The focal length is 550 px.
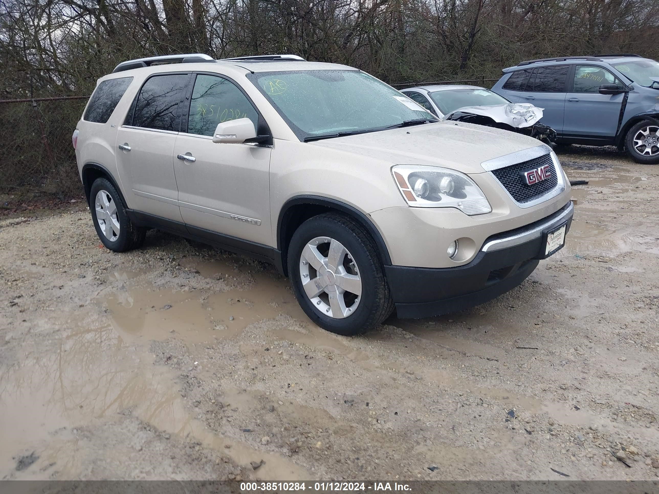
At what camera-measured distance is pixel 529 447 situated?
2.56 m

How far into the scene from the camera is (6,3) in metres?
9.65

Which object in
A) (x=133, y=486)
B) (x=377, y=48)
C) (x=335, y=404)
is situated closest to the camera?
(x=133, y=486)

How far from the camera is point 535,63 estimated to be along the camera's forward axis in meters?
10.5

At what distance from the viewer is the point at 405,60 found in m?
14.6

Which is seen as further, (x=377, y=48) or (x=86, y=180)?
(x=377, y=48)

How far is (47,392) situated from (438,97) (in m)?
7.43

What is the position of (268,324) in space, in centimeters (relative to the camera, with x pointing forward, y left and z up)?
(397, 44, -56)

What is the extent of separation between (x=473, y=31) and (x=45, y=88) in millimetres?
10987

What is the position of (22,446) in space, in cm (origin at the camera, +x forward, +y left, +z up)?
(275, 153, -100)

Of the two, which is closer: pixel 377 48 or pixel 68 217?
pixel 68 217

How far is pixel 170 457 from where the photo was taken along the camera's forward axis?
102 inches

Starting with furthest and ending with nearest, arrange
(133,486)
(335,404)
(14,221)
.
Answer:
(14,221) > (335,404) > (133,486)

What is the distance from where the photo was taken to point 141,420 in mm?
2896

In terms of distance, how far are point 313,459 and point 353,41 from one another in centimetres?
1252

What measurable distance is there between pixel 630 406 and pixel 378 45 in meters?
12.7

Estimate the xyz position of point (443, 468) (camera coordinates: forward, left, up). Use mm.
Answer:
(2467, -510, -991)

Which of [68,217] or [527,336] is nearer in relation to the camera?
[527,336]

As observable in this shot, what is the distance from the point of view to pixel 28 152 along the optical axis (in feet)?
29.1

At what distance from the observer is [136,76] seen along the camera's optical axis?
512 centimetres

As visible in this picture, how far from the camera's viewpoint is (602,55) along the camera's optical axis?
35.6 feet

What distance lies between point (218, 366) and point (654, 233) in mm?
4565

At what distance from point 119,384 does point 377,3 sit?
12565 millimetres
